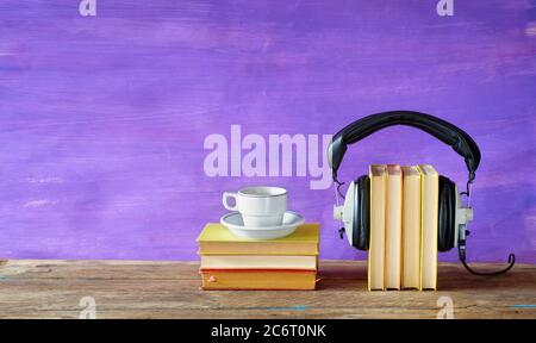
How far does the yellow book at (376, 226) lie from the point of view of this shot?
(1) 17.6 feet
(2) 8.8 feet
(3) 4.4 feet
(3)
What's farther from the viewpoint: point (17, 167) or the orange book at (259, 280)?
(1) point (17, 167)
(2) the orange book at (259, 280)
(1)
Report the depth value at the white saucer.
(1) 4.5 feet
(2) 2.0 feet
(1)
